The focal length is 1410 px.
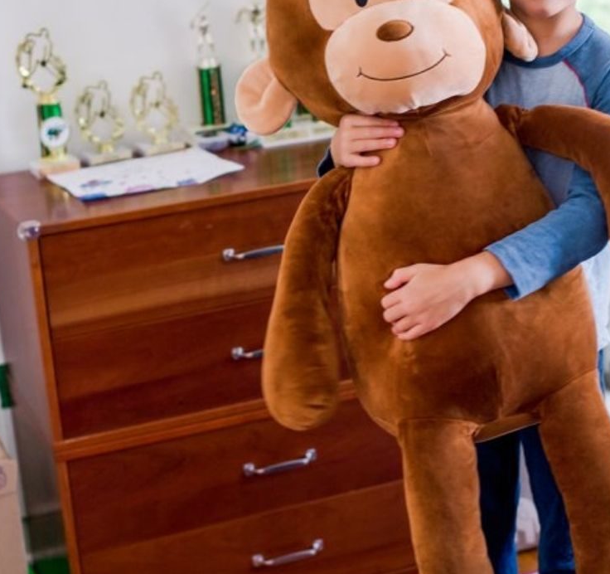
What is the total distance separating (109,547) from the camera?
238 centimetres

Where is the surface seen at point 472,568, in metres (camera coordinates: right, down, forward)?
(0.18, 0.31, 1.54)

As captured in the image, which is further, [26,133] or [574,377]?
[26,133]

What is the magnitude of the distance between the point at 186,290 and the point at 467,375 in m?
0.90

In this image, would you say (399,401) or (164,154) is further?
(164,154)

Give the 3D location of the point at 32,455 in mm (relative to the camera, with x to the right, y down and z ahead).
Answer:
(-501, 311, 2605)

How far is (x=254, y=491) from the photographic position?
2.44 metres

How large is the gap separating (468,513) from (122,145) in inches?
55.0

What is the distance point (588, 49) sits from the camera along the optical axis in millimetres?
1582

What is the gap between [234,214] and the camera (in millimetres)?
2315

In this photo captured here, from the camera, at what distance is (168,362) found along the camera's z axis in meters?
2.34

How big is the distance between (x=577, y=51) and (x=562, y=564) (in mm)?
652

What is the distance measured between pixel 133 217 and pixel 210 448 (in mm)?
422

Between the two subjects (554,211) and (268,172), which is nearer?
(554,211)

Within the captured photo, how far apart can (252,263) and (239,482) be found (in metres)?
0.38

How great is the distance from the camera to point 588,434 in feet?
5.06

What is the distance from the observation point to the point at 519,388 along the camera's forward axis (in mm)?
1521

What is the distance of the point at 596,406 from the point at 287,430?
0.95 meters

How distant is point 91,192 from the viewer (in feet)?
7.75

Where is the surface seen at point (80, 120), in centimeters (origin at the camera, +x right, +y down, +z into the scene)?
(-41, -31, 261)

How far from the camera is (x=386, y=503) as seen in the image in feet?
8.32
